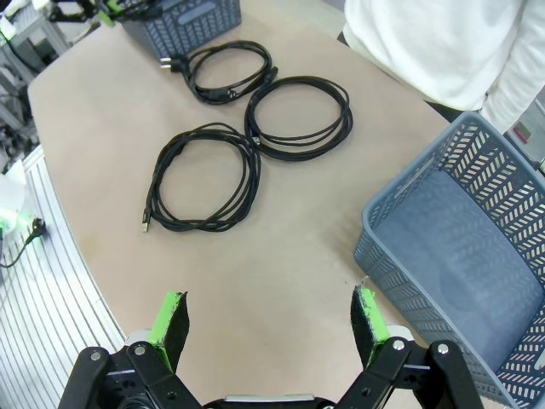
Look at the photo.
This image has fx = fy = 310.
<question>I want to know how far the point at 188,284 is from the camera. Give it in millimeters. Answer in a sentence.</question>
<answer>Looking through the camera, the point at 188,284 is about 390 mm away.</answer>
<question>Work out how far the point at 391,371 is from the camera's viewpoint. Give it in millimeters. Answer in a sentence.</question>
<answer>Looking through the camera, the point at 391,371 is about 80 mm away.</answer>
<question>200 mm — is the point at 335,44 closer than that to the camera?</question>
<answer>no</answer>
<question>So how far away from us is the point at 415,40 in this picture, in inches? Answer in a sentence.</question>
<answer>The point at 415,40 is at a depth of 16.1 in.</answer>
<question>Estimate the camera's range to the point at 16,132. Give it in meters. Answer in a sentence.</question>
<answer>Measured from the camera, the point at 16,132 is 1.565 m away.</answer>
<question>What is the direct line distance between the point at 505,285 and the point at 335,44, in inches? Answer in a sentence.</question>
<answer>The distance from the point at 505,285 to the point at 335,44 is 20.3 in.</answer>
